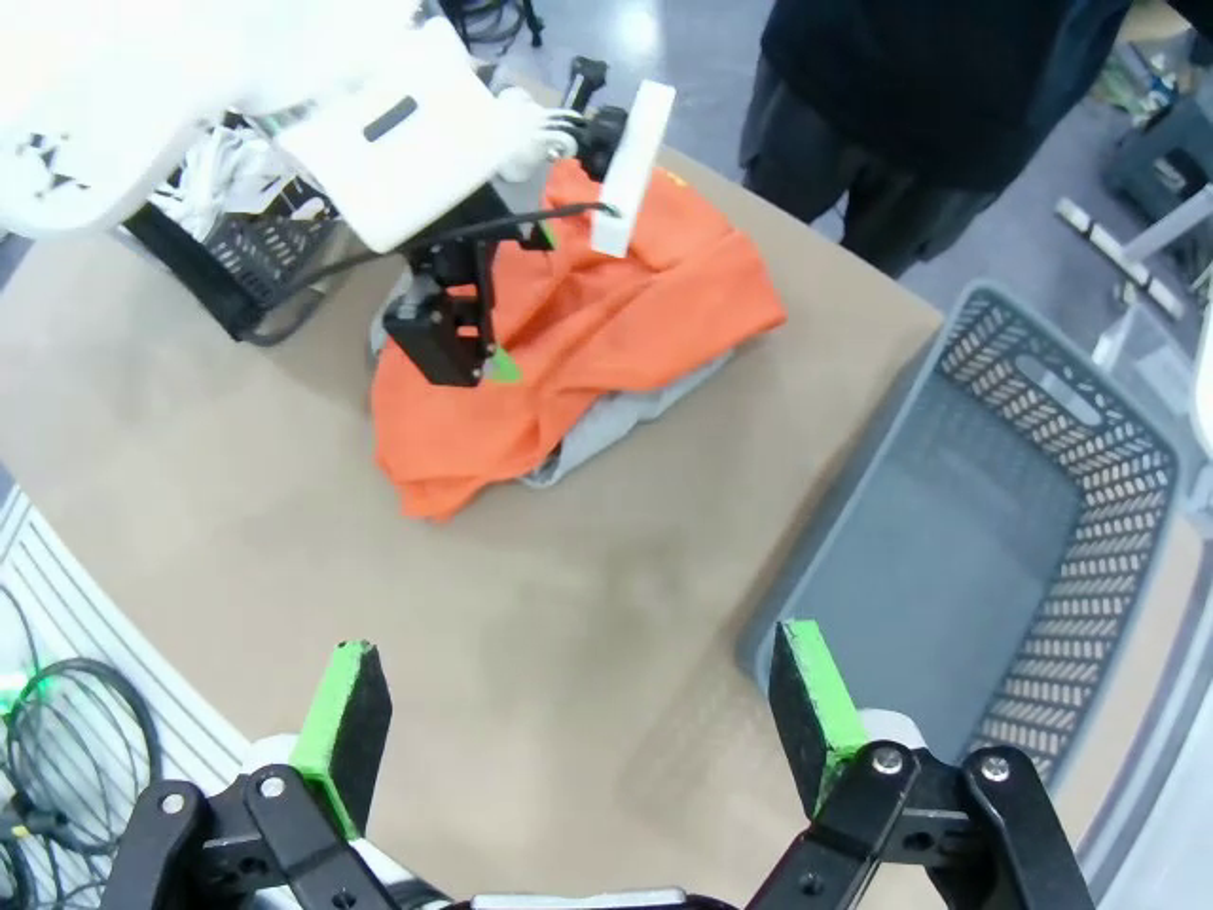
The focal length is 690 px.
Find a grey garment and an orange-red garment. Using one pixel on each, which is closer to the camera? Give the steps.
Grey garment: at (903, 218), depth ≈ 77.7 cm
Orange-red garment: at (592, 323), depth ≈ 44.3 cm
Compare the depths: 44.3 < 77.7
Closer to the camera: orange-red garment
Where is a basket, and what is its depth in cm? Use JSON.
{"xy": [971, 564], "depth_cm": 48.1}
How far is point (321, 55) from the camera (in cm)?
19.0
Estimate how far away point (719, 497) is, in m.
0.492
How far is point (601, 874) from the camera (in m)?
0.439
